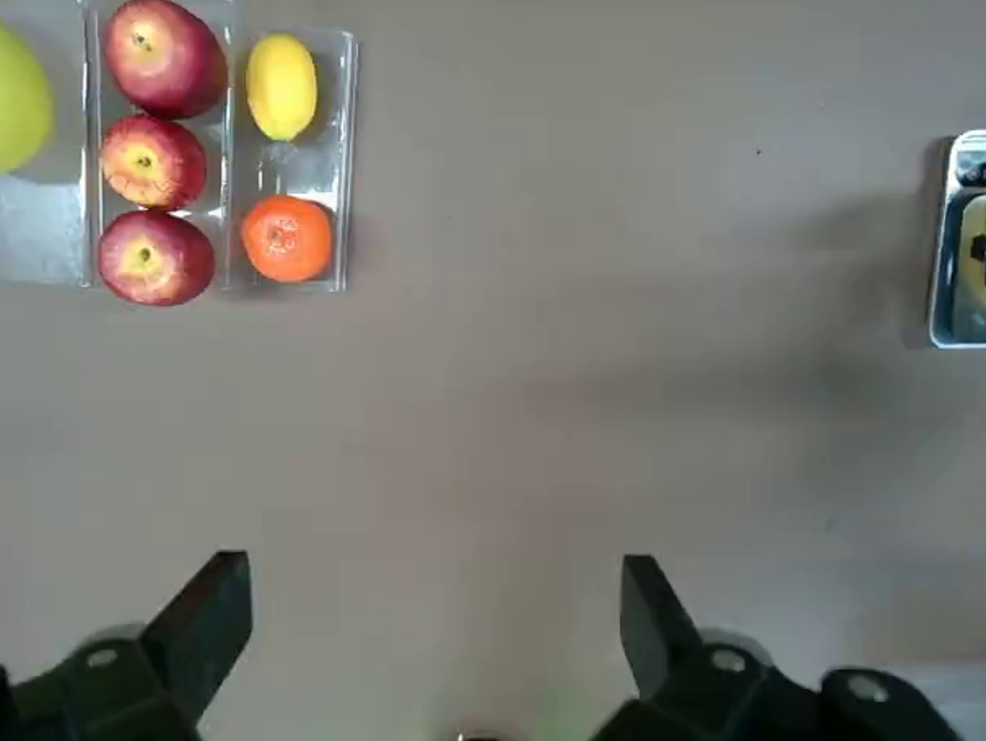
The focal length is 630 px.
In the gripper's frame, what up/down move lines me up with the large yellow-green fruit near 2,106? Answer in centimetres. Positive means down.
-17.9
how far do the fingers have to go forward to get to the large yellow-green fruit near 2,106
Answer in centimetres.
26.1
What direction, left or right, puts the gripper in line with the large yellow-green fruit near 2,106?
left
